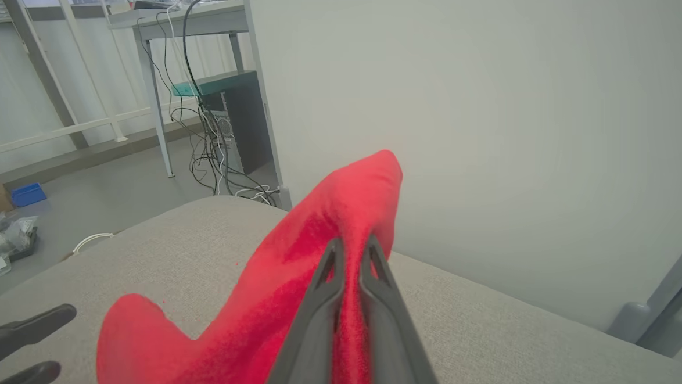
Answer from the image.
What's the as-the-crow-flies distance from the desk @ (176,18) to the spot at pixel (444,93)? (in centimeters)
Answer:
approximately 87.7 centimeters
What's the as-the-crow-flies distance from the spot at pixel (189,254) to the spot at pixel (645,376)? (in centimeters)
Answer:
approximately 60.9 centimeters
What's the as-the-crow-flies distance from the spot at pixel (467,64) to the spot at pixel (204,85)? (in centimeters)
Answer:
approximately 110.5 centimeters
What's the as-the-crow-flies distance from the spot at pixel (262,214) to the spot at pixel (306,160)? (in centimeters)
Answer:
approximately 31.6 centimeters
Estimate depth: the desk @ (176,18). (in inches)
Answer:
approximately 36.9 inches
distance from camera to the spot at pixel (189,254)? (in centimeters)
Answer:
approximately 46.2 centimeters
